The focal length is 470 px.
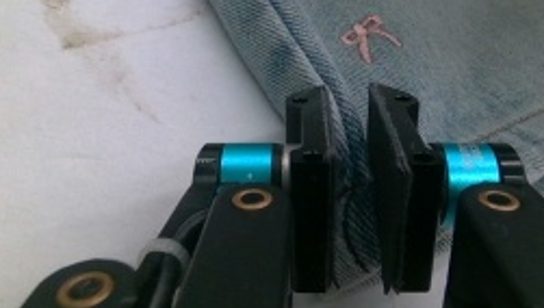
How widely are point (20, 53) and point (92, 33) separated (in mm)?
18

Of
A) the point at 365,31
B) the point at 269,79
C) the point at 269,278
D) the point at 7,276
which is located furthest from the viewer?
the point at 365,31

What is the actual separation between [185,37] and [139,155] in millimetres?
41

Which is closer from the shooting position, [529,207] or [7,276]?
[529,207]

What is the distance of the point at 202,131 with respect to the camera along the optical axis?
4.77 inches

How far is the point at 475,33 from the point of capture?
6.23 inches

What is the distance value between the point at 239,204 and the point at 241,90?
53 millimetres

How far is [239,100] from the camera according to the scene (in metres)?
0.116

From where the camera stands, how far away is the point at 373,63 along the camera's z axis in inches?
5.25

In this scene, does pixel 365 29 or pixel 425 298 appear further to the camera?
pixel 365 29

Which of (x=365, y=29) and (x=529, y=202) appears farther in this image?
(x=365, y=29)

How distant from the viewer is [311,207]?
0.266 feet

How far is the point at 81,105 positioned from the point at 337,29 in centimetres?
7.4

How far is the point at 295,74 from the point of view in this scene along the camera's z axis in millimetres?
117

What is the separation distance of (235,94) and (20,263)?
57mm

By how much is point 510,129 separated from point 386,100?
0.060m

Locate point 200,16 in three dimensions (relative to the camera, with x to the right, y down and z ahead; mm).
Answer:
(-21, -40, 137)

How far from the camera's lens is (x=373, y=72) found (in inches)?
5.16

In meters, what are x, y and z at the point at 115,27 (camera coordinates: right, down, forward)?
(-0.044, -0.036, 0.135)

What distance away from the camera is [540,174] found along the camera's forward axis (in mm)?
123

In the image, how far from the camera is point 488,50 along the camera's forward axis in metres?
0.155

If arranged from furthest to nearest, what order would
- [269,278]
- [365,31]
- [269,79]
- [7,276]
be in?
[365,31]
[269,79]
[7,276]
[269,278]

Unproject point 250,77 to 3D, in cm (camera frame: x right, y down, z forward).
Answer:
(-0.5, -2.0, 12.2)
